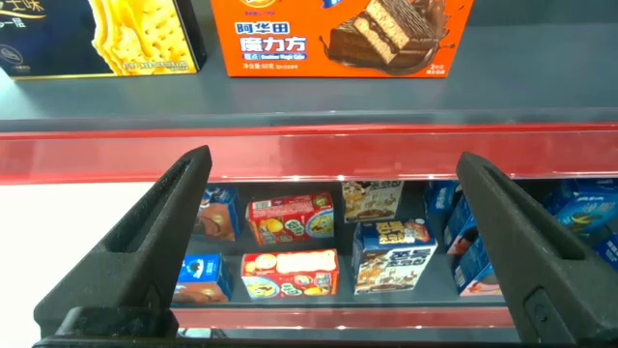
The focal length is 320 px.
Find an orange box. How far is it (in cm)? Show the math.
Location: (288, 38)
Endpoints: (220, 38), (460, 38)
Size in the image = 460 - 220 = 240 px
True size ≈ 17.3 cm
Depth = focal length * true size / size in the image = 320 * 17.3 / 240 = 23.1 cm
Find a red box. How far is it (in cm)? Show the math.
Location: (293, 274)
Endpoints: (241, 277), (338, 271)
Size in the image = sqrt((338 - 241)^2 + (277 - 271)^2) = 97 px
True size ≈ 14.2 cm
Depth = focal length * true size / size in the image = 320 * 14.2 / 97 = 46.8 cm
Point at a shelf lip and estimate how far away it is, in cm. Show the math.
Location: (326, 153)
Endpoints: (308, 126), (309, 180)
Size in the image = sqrt((309 - 308)^2 + (180 - 126)^2) = 54 px
True size ≈ 3.6 cm
Depth = focal length * true size / size in the image = 320 * 3.6 / 54 = 21.3 cm
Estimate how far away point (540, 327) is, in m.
0.08
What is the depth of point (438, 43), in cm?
22.8
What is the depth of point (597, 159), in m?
0.21
